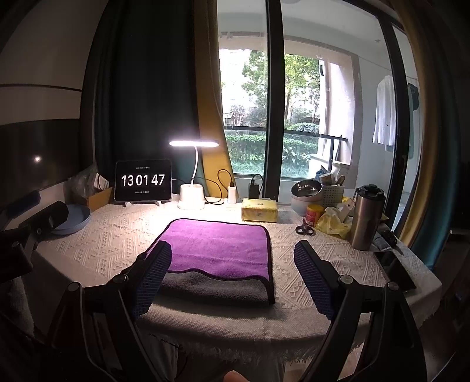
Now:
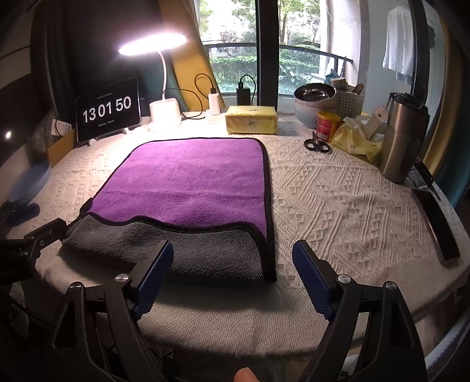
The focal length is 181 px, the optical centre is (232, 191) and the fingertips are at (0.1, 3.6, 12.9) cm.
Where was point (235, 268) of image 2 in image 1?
[253, 295]
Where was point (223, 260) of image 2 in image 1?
[246, 292]
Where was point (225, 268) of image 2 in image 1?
[248, 295]
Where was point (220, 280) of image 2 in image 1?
[245, 302]
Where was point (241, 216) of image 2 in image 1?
[254, 273]
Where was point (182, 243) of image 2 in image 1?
[222, 285]
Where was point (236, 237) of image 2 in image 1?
[253, 283]
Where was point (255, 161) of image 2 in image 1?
[261, 242]
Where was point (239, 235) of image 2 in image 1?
[254, 282]
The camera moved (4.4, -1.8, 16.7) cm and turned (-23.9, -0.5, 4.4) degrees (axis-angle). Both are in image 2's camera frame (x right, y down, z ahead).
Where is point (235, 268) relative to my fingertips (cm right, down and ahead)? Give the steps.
In image 1: (253, 295)
Lens distortion: too large to triangulate
Estimated depth ≈ 15.0 cm
Right of the camera ≈ 0.2 cm
Down from the camera ≈ 6.8 cm
From the fingertips = (right, down, depth) − fingertips = (0.2, 6.8, 15.0) − (0.1, 3.6, 12.9) = (0.1, 3.2, 2.1) cm
Between the fingers? no
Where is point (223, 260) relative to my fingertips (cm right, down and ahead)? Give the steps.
In image 1: (246, 292)
Lens distortion: too large to triangulate
Estimated depth ≈ 15.6 cm
Right of the camera ≈ -0.9 cm
Down from the camera ≈ 6.2 cm
From the fingertips = (right, down, depth) − fingertips = (-0.9, 6.2, 15.6) − (0.1, 3.6, 12.9) = (-1.0, 2.6, 2.7) cm
Between the fingers? no
